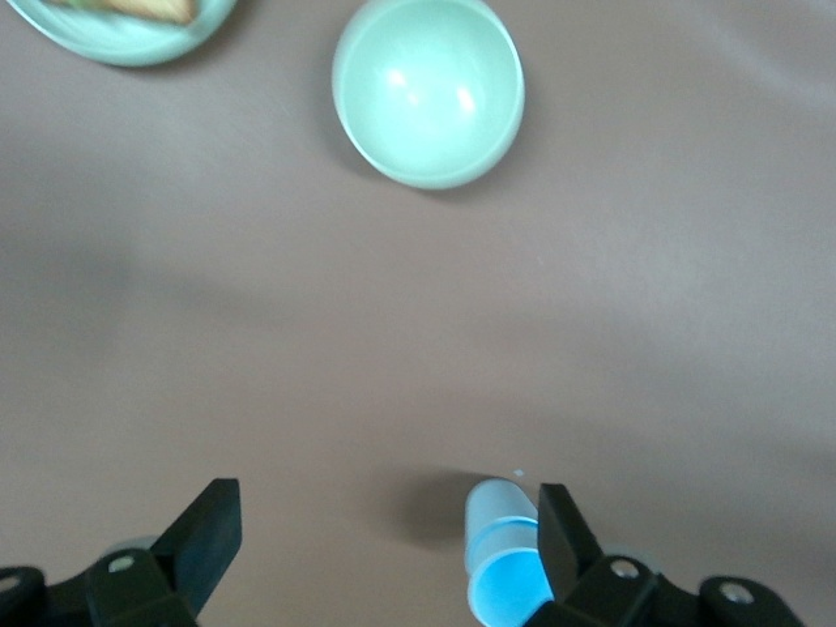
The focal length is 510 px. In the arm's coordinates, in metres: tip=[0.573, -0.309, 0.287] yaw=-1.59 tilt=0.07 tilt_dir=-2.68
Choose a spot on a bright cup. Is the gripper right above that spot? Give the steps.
Bright cup: pixel (510, 587)
Where the gripper would land: (399, 339)
Error right in the image ≈ 0.086 m
Error up in the image ≈ -0.189 m
Image right, in the arm's axes = (cos(yaw), sin(yaw)) = (cos(-1.59), sin(-1.59)) = (-0.019, -1.000)
Image up, in the arm's axes = (-sin(yaw), cos(yaw)) = (1.000, -0.019)
Move = error right × image right + error up × image up = 0.086 × (-0.019, -1.000) + (-0.189) × (1.000, -0.019) = (-0.191, -0.082) m
New position = tip + move = (0.573, -0.309) + (-0.191, -0.082) = (0.382, -0.391) m
Distance to move = √((-0.191)² + (-0.082)²) = 0.208 m
Lined up (within 0.02 m)? 0.208 ≥ 0.02, so no
